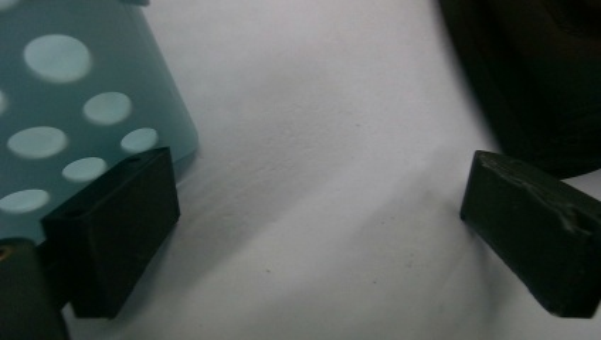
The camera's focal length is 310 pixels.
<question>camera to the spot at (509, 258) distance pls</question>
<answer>0.070 metres</answer>
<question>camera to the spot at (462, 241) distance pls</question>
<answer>0.095 metres</answer>
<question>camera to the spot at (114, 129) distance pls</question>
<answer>0.079 metres</answer>
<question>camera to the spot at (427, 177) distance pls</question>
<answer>0.103 metres</answer>
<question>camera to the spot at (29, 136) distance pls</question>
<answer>0.069 metres</answer>
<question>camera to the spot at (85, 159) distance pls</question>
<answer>0.077 metres</answer>
